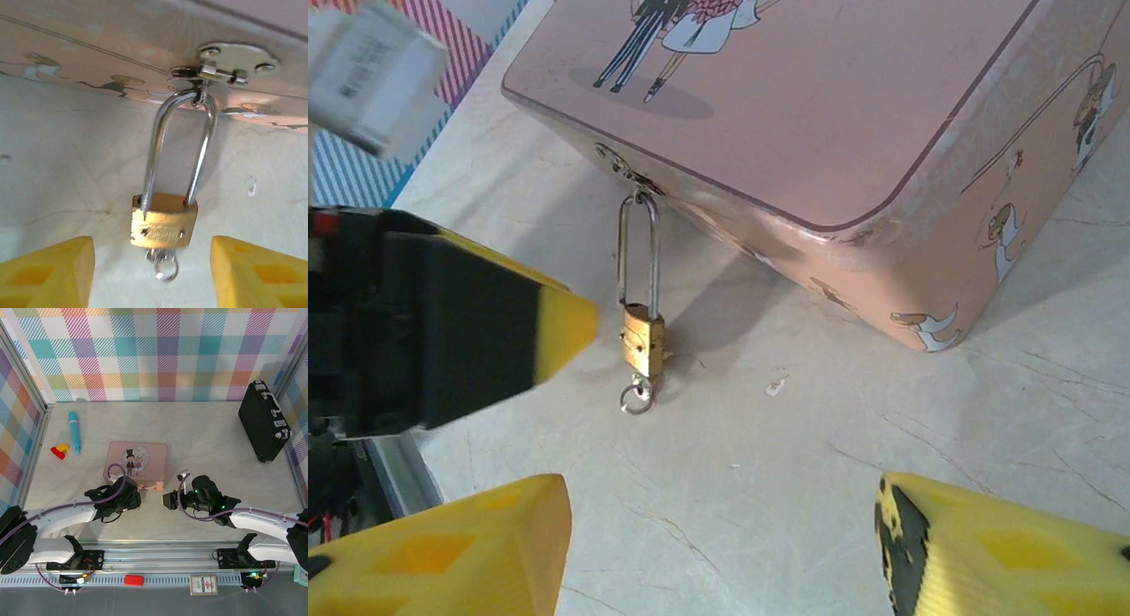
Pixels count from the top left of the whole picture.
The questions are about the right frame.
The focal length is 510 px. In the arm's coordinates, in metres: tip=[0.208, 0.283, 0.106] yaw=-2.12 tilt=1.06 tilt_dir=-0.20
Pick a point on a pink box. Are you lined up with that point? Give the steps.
Pink box: pixel (848, 115)
Spot straight below the gripper: (870, 536)
Error right in the picture ≈ 0.034 m, ignoring height (the point only appears left of the landing spot because of the viewpoint)
Error up in the picture ≈ 0.086 m
Picture right, in the arm's axes = (cos(yaw), sin(yaw)) = (cos(-2.12), sin(-2.12)) = (-0.522, -0.853)
Picture up, in the arm's axes = (-sin(yaw), cos(yaw)) = (0.853, -0.522)
Move = error right × picture right + error up × picture up = 0.034 × (-0.522, -0.853) + 0.086 × (0.853, -0.522) = (0.056, -0.074) m
Goal = tip + move = (0.208, 0.283) + (0.056, -0.074) = (0.264, 0.209) m
Length of the move = √(0.056² + (-0.074)²) = 0.093 m
Lined up (within 0.02 m)? 0.093 ≥ 0.02, so no
